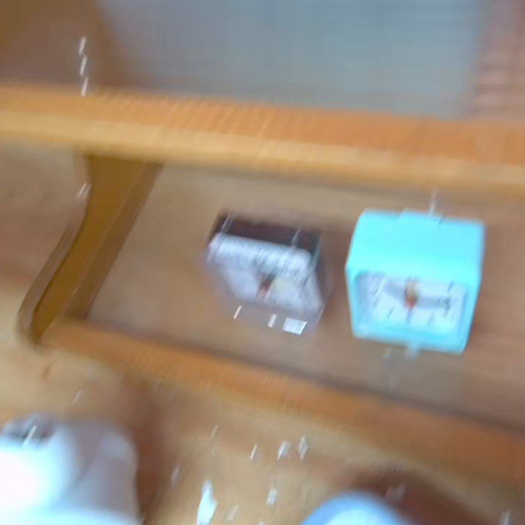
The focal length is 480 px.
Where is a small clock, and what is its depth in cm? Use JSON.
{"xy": [263, 258], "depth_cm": 24.3}
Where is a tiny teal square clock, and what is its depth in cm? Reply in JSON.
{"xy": [416, 256], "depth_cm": 21.8}
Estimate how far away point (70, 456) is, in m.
0.193
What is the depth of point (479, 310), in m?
0.284
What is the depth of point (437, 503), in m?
0.241
